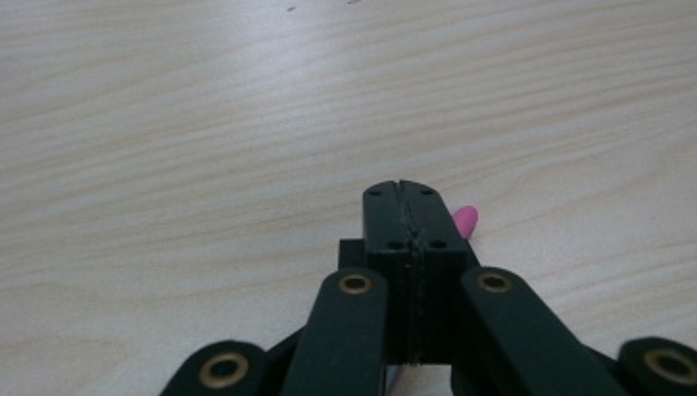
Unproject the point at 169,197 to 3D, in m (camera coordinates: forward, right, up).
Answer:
(0.150, -0.063, 0.000)

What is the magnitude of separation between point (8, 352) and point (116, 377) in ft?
0.107

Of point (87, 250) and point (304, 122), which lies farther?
point (304, 122)

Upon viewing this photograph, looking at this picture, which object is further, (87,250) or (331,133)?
(331,133)

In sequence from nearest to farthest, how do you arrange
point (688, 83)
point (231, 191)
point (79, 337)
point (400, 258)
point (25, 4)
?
point (400, 258) → point (79, 337) → point (231, 191) → point (688, 83) → point (25, 4)

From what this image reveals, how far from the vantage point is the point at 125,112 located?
0.173 m

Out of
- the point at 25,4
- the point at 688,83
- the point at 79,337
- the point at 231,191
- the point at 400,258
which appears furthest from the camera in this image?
the point at 25,4

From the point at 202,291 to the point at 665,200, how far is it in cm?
16.3

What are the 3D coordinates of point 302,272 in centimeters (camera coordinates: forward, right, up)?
(13.4, -1.4, -2.3)

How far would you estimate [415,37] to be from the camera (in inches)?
7.85

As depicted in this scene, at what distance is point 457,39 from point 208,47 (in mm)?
119

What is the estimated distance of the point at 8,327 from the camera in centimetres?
12.6

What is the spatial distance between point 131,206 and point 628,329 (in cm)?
16.6

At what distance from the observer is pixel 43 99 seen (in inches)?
7.00

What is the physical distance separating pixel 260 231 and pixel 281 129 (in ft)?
0.150

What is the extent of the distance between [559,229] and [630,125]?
65 mm

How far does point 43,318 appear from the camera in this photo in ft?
0.417

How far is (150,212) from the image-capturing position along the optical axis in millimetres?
147

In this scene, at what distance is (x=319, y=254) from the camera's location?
13.7 cm

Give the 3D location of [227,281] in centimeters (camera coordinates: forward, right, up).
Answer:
(13.3, -3.8, -2.6)

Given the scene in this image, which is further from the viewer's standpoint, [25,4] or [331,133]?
[25,4]

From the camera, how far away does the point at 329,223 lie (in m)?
0.143

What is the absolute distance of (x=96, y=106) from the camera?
0.175 meters
